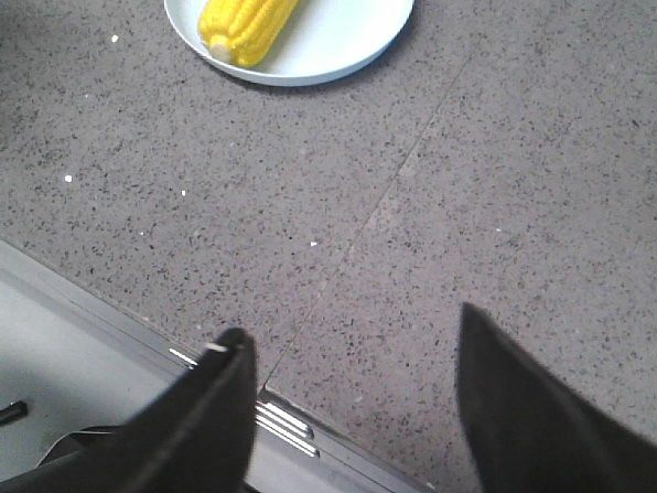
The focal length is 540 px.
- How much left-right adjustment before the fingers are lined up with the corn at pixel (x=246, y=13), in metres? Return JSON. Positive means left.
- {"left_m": 0.070}
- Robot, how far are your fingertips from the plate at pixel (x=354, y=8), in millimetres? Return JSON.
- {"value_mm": 355}
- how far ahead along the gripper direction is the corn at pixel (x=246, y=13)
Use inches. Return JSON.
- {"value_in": 10.6}
